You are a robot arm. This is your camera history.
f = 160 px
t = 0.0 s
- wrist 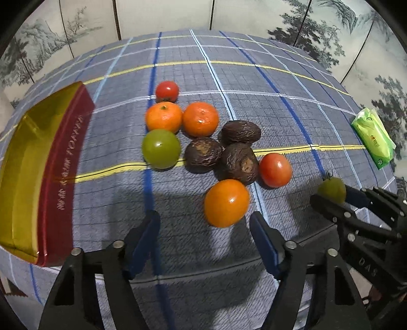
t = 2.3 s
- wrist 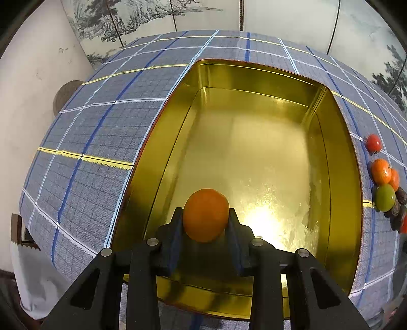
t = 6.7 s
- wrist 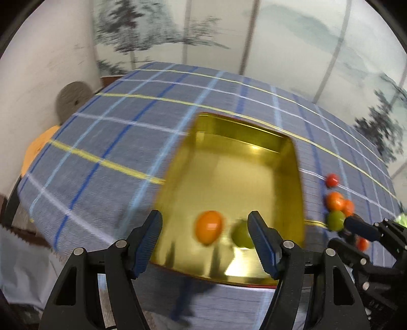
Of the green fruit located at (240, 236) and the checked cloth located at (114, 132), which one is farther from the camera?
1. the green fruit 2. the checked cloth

2. the checked cloth

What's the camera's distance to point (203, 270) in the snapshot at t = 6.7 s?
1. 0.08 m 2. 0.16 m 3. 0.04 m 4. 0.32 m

2. 0.16 m

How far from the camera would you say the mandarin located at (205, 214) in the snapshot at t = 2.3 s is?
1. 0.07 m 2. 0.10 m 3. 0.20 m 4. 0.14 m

2. 0.10 m

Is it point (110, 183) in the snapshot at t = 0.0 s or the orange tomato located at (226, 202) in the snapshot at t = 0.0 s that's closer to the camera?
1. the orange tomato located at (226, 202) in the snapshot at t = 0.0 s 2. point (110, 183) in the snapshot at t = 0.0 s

1. the orange tomato located at (226, 202) in the snapshot at t = 0.0 s

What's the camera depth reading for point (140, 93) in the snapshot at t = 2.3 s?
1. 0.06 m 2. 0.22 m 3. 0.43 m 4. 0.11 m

2. 0.22 m

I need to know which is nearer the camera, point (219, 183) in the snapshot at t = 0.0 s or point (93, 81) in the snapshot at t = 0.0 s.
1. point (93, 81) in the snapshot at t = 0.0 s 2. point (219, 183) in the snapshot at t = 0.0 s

2. point (219, 183) in the snapshot at t = 0.0 s

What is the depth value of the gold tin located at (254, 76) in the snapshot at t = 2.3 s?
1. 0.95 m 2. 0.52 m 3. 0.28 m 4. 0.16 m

4. 0.16 m

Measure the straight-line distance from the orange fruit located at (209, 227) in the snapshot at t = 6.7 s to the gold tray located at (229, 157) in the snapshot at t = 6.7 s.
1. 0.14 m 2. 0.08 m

1. 0.14 m

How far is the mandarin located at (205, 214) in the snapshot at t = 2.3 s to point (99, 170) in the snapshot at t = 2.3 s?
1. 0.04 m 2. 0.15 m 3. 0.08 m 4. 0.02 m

2. 0.15 m

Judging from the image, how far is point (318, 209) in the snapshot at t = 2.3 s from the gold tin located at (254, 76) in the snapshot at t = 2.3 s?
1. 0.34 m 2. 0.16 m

2. 0.16 m

